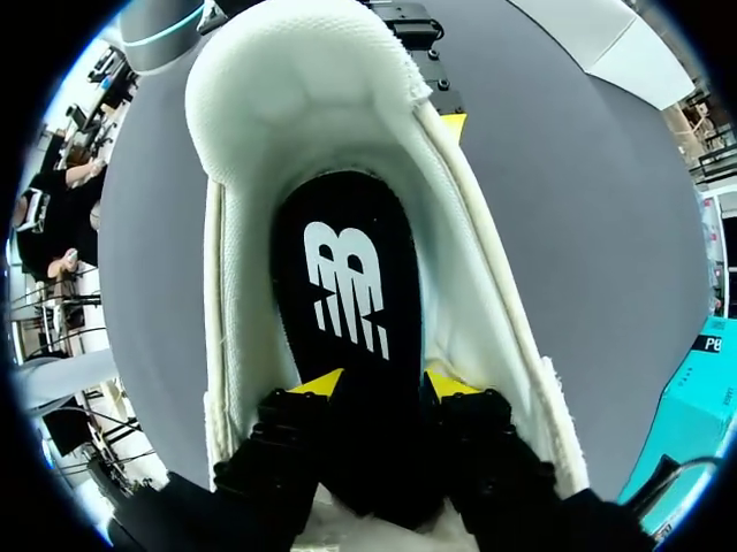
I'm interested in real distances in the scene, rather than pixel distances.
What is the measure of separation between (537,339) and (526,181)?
0.102 metres

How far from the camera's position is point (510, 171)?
128 mm

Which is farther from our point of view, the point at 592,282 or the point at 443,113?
the point at 592,282

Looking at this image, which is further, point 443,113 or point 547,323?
point 547,323

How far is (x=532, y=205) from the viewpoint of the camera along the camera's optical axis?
127 mm

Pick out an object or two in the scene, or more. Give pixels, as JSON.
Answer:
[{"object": "black insole", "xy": [344, 289]}]

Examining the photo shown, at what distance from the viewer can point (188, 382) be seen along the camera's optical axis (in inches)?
5.53

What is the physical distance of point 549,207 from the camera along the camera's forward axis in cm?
12.7

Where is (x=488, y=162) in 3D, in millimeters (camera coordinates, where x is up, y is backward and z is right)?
(75, -128, 65)

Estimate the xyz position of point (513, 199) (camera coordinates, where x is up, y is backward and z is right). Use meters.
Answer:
(0.052, -0.128, 0.079)

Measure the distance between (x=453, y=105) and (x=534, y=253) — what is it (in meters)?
0.098

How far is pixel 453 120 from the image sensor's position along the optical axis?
0.086 m

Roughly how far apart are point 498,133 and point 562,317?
0.130 meters

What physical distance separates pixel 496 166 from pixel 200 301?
0.222 m

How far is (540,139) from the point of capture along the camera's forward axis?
0.126 metres

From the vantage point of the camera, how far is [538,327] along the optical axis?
12.8cm

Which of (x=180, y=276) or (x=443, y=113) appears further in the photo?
(x=180, y=276)

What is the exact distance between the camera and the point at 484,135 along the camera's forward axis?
0.419ft
